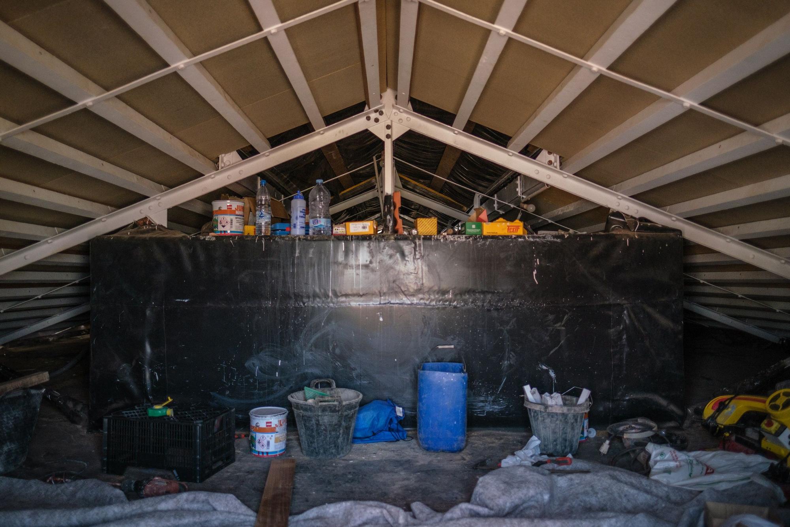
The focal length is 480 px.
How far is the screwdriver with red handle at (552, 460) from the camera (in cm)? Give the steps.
Edges: (532, 464), (572, 462)
Actual size: about 22.1 cm
Size in pixels = sqrt((572 - 532)^2 + (464 - 462)^2) = 40 px
Distance from the camera = focal length * actual size / size in pixels = 480 * 22.1 / 40 = 265.2 cm
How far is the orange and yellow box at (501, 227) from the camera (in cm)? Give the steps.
Edges: (481, 229), (526, 229)
Actual size: about 32.2 cm
Size in pixels = 526 - 481 = 45 px
Distance from the camera = focal length * actual size / size in pixels = 480 * 32.2 / 45 = 343.5 cm
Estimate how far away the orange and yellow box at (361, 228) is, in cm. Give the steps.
Edges: (345, 229), (376, 227)
Actual size: about 22.4 cm
Size in pixels = sqrt((376 - 345)^2 + (229 - 227)^2) = 31 px
Distance from the camera = focal length * actual size / size in pixels = 480 * 22.4 / 31 = 346.8 cm
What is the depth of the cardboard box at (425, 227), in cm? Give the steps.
Edges: (414, 225), (437, 225)
Actual size: about 16.8 cm
Size in pixels = 437 - 414 = 23 px
Distance from the camera = focal length * actual size / size in pixels = 480 * 16.8 / 23 = 350.6 cm
